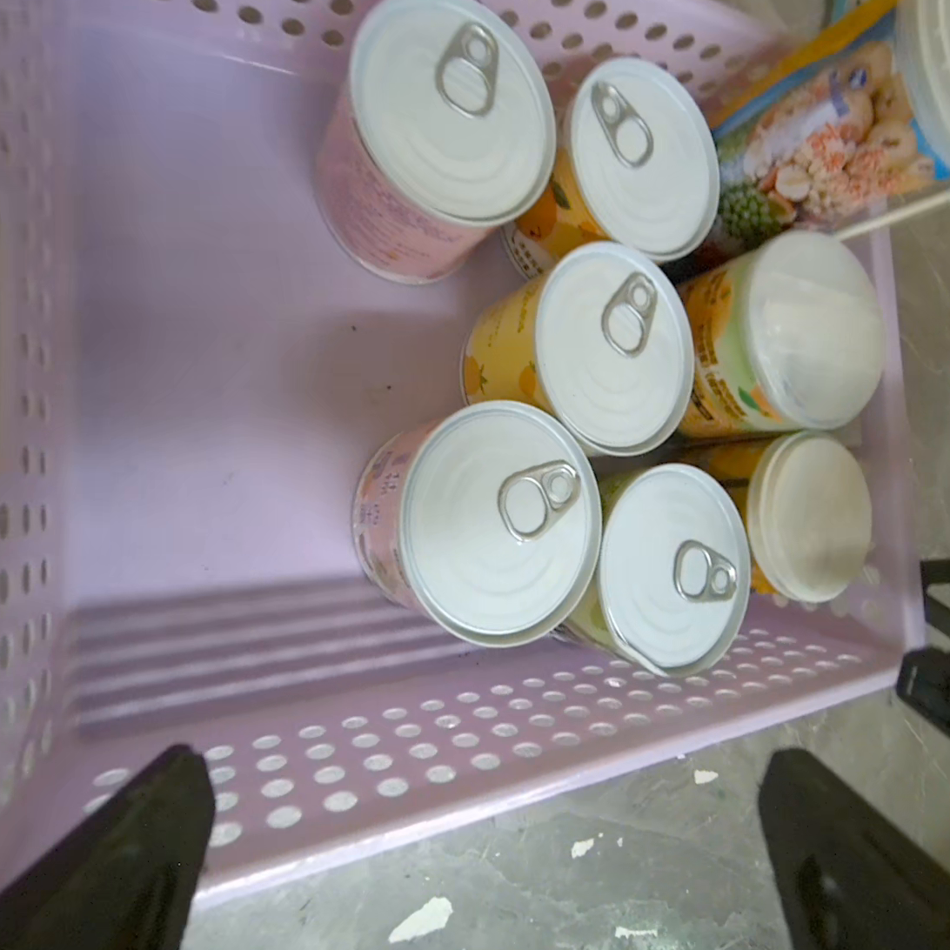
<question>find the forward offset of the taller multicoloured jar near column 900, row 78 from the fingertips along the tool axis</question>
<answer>6.2 inches</answer>
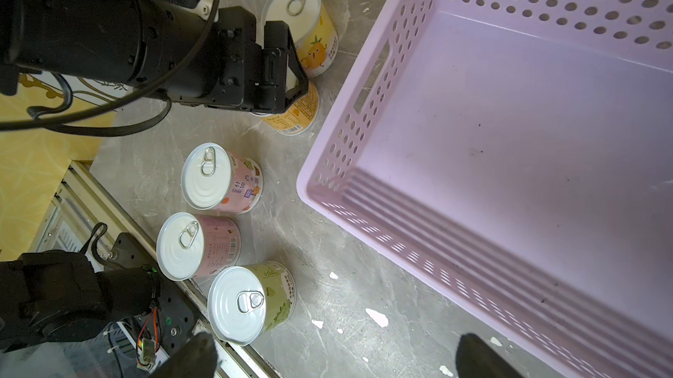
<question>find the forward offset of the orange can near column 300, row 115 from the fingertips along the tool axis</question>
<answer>10.1 inches</answer>
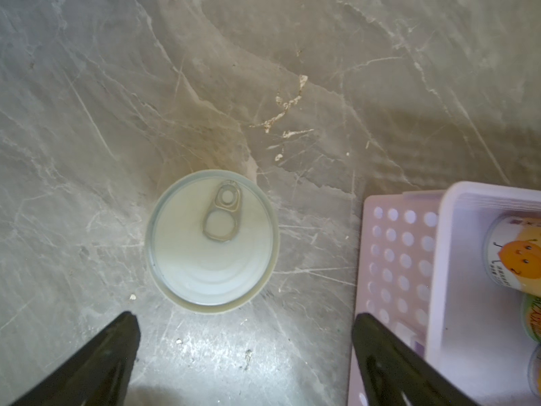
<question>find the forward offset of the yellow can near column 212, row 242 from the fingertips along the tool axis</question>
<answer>1.6 inches</answer>
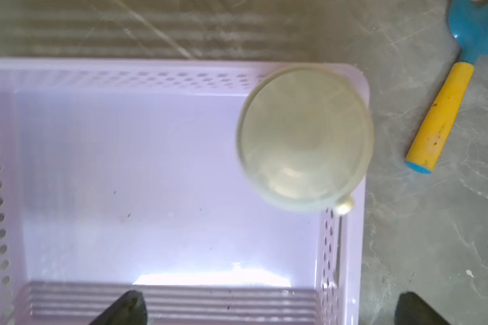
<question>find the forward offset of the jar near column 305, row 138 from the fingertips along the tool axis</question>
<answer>2.0 inches</answer>
